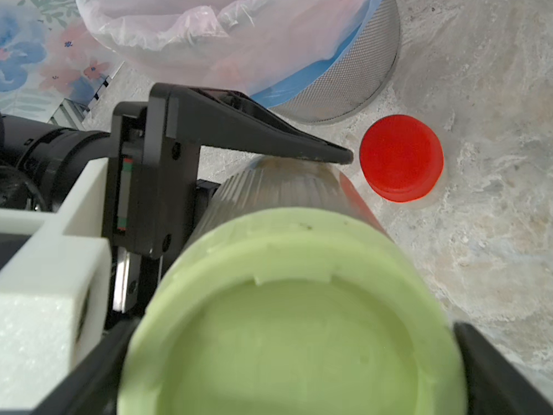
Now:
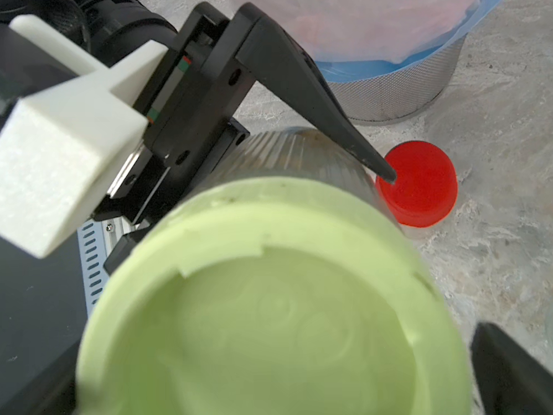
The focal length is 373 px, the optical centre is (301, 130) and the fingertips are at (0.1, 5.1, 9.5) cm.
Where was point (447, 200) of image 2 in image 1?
[434, 158]
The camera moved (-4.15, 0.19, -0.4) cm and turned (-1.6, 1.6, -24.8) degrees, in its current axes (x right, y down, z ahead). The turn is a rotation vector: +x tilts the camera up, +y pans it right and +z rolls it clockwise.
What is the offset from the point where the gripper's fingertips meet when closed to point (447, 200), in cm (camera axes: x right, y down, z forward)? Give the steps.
Same point in image 1: (434, 158)
Lens distortion: small
With the camera's turn undone = (434, 158) rotated by (1.6, -1.6, 24.8) degrees = (401, 198)
Shift in x = 401 - 447 = -46 px
Pixels from centre = 401 - 301 = 100 px
Depth = (focal length · move right - pixels from centre · move ahead) / shift = (373 · (-4.15) - 100 · (-0.4)) / (-46) = (-1547.95 - (-40)) / (-46) = -1507.95 / (-46) = 32.8 cm
Right of the camera ≈ 12.9 cm
Down from the camera ≈ 5.8 cm
From the fingertips = (right, down, depth) - fingertips = (12.9, 5.8, 32.8) - (0.1, 5.1, 9.5) = (12.8, 0.7, 23.3) cm
Between the fingers? no
